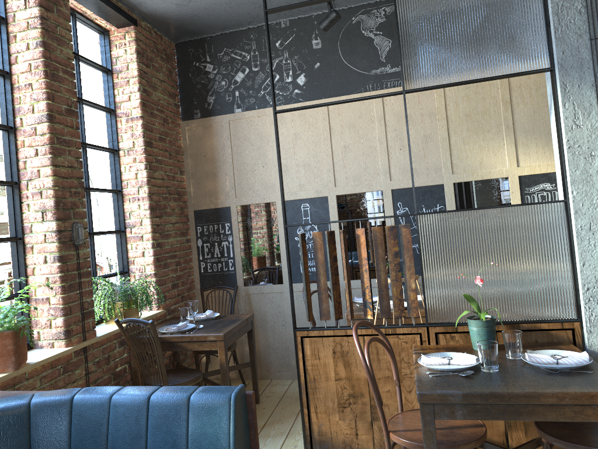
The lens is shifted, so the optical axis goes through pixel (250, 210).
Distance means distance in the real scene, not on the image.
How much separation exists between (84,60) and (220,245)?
2.03m

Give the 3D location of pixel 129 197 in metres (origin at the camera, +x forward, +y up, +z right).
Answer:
(4.33, 0.11, -1.02)

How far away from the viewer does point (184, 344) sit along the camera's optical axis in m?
3.61

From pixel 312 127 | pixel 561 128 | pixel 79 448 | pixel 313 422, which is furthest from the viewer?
pixel 312 127

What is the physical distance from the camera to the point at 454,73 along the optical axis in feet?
8.96

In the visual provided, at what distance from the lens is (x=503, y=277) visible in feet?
8.73

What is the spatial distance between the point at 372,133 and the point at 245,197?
1.29m

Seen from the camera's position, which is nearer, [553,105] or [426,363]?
[426,363]

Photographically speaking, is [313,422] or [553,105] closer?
[553,105]

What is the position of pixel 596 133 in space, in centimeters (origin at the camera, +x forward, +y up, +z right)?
(249, 38, 167)

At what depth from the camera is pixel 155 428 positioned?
1.96 m

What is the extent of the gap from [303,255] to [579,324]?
1413mm

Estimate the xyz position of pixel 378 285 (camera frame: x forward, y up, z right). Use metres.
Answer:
(2.82, -0.41, 0.71)

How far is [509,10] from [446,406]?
6.53 ft

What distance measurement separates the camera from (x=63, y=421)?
2059 mm

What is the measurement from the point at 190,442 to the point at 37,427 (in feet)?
2.11

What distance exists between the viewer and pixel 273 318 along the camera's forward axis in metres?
4.79

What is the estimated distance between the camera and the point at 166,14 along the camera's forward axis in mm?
4429

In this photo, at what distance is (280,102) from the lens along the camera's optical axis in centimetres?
479

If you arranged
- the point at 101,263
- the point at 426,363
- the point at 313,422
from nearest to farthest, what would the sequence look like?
the point at 426,363 → the point at 313,422 → the point at 101,263

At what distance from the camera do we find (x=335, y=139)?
4.63 m

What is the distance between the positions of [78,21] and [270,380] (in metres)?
3.50
